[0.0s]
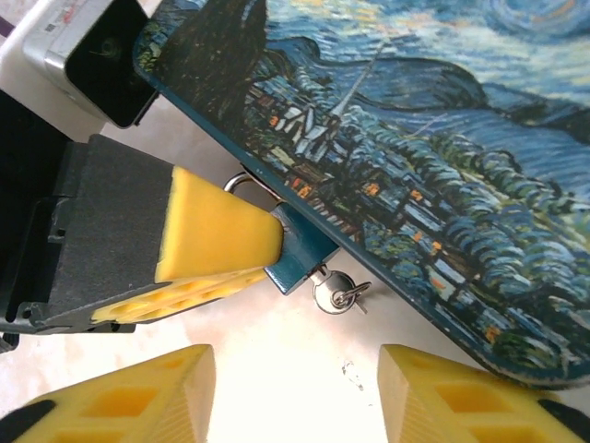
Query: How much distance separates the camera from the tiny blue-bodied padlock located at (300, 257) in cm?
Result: ~12.0cm
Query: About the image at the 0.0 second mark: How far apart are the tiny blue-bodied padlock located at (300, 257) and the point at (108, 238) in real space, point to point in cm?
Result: ~5.8cm
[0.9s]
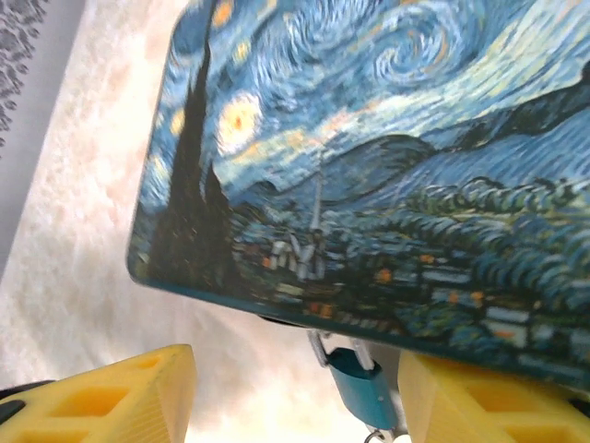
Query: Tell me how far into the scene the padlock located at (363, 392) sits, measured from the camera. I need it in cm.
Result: ~12.9cm
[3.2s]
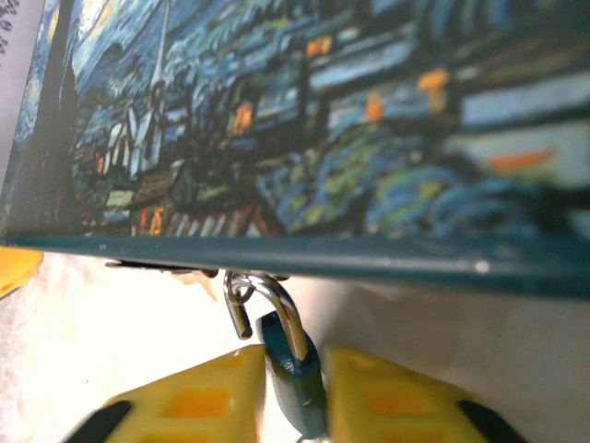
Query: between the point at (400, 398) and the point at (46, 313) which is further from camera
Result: the point at (46, 313)
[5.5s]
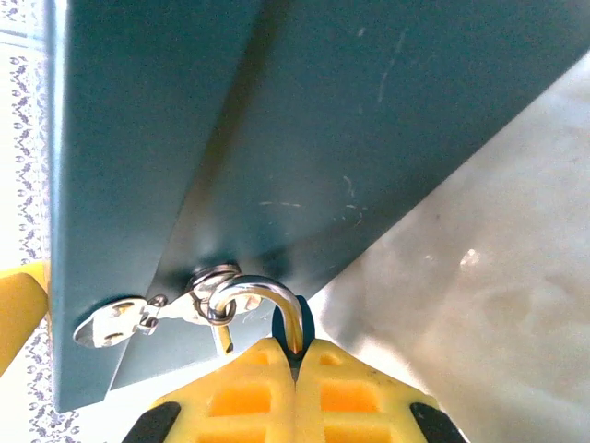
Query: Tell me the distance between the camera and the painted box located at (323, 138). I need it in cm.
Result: ~5.8cm
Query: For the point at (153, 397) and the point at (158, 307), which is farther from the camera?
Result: the point at (153, 397)
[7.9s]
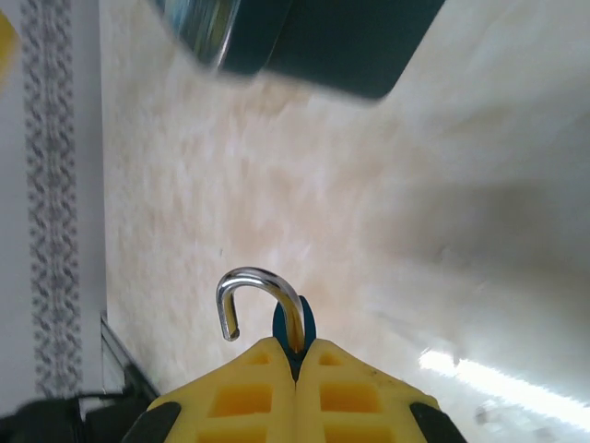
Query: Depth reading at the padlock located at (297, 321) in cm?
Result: ~8.7cm
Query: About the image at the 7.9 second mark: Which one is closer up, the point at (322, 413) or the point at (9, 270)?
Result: the point at (322, 413)
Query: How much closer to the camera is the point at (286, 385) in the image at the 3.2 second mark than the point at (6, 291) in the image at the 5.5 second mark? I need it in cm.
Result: 2.4cm
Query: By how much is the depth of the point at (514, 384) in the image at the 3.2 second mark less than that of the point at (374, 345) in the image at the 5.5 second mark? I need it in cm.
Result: 2.4cm
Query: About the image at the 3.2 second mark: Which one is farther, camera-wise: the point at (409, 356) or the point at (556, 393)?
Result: the point at (409, 356)
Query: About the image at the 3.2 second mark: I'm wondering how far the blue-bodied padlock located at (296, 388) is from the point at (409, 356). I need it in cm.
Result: ~3.2cm
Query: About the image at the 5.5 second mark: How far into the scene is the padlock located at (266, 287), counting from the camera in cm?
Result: ~8.1cm
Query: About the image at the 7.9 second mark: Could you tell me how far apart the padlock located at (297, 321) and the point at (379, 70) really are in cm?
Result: ~9.6cm
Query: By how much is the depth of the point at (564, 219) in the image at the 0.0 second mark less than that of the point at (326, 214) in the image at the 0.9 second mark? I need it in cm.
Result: 2.8cm
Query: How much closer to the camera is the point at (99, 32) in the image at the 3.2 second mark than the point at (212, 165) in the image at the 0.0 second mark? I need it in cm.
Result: 14.2cm
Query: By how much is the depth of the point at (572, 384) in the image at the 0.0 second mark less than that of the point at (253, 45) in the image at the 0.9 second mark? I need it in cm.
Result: 6.7cm
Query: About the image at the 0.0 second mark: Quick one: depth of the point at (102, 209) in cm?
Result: ~10.5cm
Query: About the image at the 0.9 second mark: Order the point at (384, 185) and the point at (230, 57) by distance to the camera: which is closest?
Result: the point at (384, 185)
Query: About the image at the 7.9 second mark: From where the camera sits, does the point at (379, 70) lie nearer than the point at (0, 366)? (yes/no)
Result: yes
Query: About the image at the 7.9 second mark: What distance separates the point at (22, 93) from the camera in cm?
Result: ~58.3cm
